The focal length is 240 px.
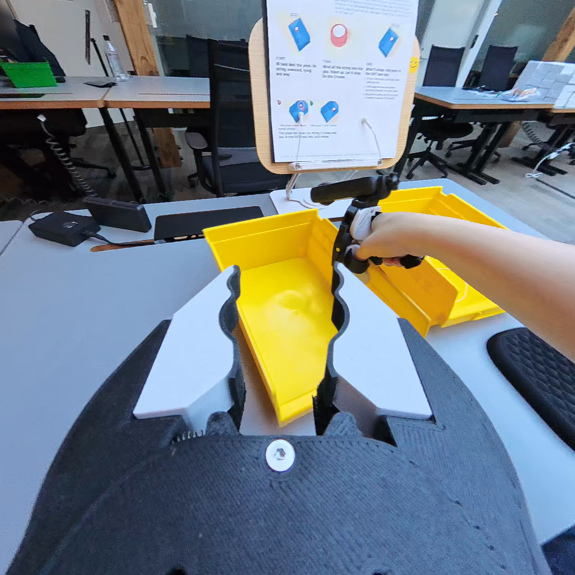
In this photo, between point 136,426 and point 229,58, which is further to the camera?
point 229,58

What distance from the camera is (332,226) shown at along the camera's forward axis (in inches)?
16.50

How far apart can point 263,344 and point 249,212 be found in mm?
381

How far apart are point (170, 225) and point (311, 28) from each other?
1.495 ft

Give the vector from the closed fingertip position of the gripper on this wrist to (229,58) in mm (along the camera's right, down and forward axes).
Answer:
(-226, -876, 787)

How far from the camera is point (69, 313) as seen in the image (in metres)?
0.387

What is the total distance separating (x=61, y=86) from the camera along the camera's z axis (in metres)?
1.390

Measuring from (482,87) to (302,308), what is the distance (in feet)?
10.997

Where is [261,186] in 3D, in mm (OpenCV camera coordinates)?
(-152, -600, 1431)

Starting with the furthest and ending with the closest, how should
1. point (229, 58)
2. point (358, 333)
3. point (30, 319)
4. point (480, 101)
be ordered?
1. point (480, 101)
2. point (229, 58)
3. point (30, 319)
4. point (358, 333)

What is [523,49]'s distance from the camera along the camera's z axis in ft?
13.706

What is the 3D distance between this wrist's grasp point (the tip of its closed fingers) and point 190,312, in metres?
0.073

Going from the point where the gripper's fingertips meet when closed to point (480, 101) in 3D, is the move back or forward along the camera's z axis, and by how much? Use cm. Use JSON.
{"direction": "forward", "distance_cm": 181.0}

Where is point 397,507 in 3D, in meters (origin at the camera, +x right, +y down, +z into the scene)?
(0.020, 0.039, 0.043)

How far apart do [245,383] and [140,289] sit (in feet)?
0.861

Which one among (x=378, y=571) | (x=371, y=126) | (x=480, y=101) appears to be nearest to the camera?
(x=378, y=571)

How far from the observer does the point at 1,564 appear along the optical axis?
0.209 m

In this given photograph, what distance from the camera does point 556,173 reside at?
10.242 ft

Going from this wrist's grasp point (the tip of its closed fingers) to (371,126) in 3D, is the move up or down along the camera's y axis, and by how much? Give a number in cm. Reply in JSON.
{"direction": "up", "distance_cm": 31.7}

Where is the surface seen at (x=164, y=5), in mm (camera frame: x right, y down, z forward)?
(-1329, -3052, 2608)

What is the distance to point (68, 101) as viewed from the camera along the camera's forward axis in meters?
1.185

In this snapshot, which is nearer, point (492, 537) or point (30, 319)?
point (492, 537)

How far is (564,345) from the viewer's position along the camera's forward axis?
20.8 cm

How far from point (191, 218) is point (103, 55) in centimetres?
410.0

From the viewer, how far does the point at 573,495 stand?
0.265 metres

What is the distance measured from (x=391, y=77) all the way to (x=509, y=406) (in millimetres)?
602

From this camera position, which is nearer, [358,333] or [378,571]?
[378,571]
